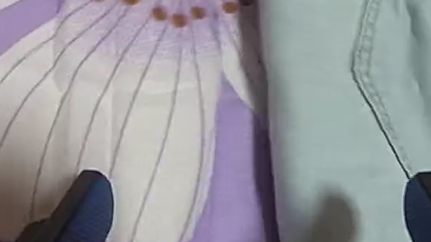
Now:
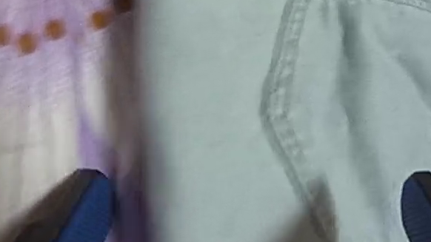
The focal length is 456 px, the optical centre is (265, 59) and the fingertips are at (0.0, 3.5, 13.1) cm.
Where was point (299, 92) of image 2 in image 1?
[378, 58]
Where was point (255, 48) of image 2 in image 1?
[343, 26]
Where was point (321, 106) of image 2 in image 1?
[396, 71]
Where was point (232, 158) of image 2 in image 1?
[331, 98]
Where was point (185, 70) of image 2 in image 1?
[292, 38]
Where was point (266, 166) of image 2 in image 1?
[357, 106]
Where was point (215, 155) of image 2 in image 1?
[318, 94]
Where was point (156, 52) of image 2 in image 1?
[276, 24]
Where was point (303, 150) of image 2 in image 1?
[381, 98]
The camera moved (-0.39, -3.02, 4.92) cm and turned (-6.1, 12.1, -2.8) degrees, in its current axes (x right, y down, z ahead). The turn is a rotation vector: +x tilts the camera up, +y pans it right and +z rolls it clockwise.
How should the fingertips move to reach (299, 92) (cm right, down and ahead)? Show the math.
Same point in image 1: (378, 58)
Lens distortion: small
Without the rotation = (378, 58) rotated by (6.1, -12.1, 2.8) degrees = (281, 13)
Parallax in y = 13 - 92 = -79 px
Pixels from centre = 13 - 59 = -46 px
Depth = (focal length · move down - pixels from centre · move ahead) / parallax = (456 · (-3.02) - (-46) · 4.92) / (-79) = (-1377.12 - (-226.32)) / (-79) = -1150.8 / (-79) = 14.6 cm
Right of the camera = (x - centre x) · depth / focal length = (299 - 265) · 14.6 / 456 = 1.1 cm
Down from the camera = (y - centre y) · depth / focal length = (92 - 59) · 14.6 / 456 = 1.1 cm
Offset = (right, down, depth) - fingertips = (1.1, 1.1, 14.6) - (0.0, 3.5, 13.1) = (1.1, -2.4, 1.5) cm
If I closed now, would that point be between the fingertips? no
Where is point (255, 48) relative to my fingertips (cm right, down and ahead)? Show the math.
Same point in image 1: (343, 26)
Lens distortion: small
Without the rotation = (343, 26) rotated by (6.1, -12.1, 2.8) degrees = (249, -21)
Parallax in y = -21 - 48 = -69 px
Pixels from centre = -21 - 59 = -80 px
Depth = (focal length · move down - pixels from centre · move ahead) / parallax = (456 · (-3.02) - (-80) · 4.92) / (-69) = (-1377.12 - (-393.6)) / (-69) = -983.52 / (-69) = 14.3 cm
Right of the camera = (x - centre x) · depth / focal length = (255 - 265) · 14.3 / 456 = -0.3 cm
Down from the camera = (y - centre y) · depth / focal length = (48 - 59) · 14.3 / 456 = -0.3 cm
Offset = (right, down, depth) - fingertips = (-0.3, -0.3, 14.3) - (0.0, 3.5, 13.1) = (-0.3, -3.8, 1.2) cm
If I closed now, would that point be between the fingertips? no
